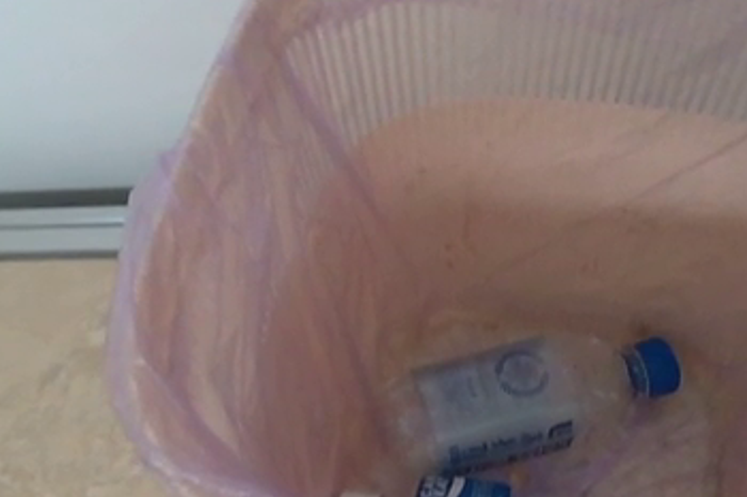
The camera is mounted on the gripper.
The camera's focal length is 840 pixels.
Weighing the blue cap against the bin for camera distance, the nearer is the bin.
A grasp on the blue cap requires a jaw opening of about 1 in.
